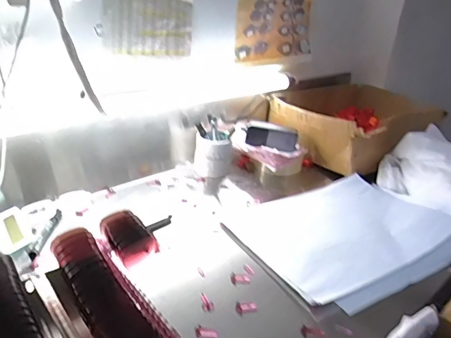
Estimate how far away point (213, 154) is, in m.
0.966
